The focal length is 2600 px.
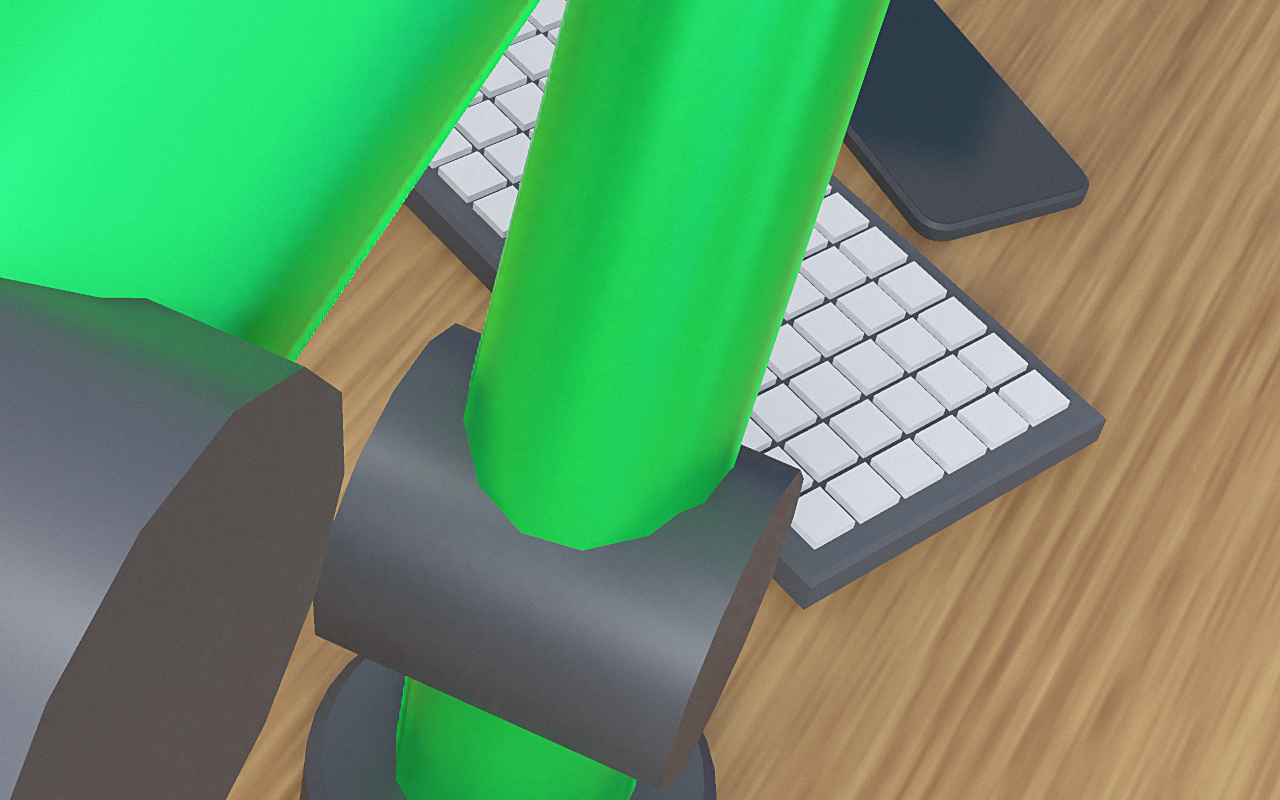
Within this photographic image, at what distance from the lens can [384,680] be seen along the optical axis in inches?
26.90

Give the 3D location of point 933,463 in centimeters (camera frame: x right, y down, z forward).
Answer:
(9.0, 1.9, 79.6)

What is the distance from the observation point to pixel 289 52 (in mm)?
291

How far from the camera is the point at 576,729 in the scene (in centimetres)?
58.6

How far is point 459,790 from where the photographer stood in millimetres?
636

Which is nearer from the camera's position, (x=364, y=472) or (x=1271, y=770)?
(x=364, y=472)

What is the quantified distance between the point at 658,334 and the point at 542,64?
372 mm

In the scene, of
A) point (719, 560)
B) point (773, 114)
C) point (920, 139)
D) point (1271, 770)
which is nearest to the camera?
point (773, 114)

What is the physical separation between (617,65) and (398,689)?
0.229m

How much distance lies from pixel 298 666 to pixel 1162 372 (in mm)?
315

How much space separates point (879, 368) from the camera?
2.691ft

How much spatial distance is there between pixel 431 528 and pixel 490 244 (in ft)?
0.882

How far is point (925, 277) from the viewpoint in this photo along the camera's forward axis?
85.3cm

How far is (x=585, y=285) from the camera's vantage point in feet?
1.759

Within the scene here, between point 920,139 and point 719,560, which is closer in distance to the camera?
point 719,560

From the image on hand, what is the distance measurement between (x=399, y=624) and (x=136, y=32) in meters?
0.315

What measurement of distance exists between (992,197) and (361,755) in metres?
0.344

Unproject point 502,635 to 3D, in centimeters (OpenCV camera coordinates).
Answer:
(-3.1, 5.2, 57.7)

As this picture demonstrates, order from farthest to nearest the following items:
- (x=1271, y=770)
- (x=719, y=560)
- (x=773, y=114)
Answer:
(x=1271, y=770)
(x=719, y=560)
(x=773, y=114)

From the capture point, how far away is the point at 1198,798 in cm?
74.6

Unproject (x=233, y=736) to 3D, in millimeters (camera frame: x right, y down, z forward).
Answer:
(-49, 40, 311)

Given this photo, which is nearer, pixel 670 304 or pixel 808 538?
pixel 670 304

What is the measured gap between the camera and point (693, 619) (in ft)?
1.858
